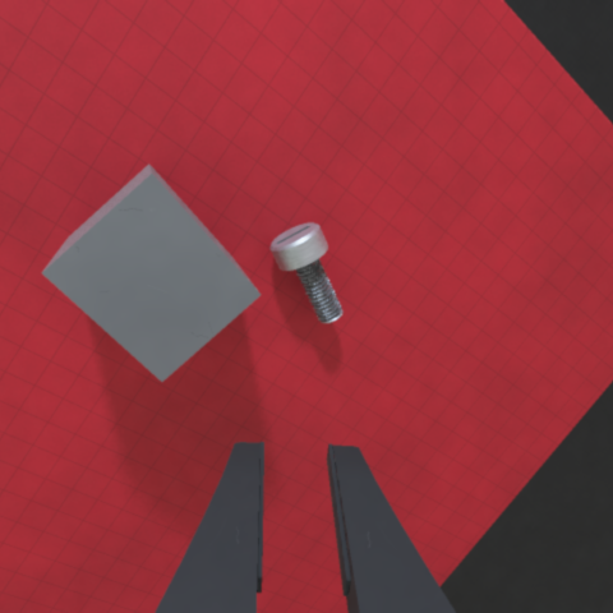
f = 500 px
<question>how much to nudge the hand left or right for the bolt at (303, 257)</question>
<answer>right by 6 millimetres</answer>
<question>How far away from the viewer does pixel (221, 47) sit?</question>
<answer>195 millimetres</answer>
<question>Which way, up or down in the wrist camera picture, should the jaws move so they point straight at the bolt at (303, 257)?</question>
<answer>up</answer>
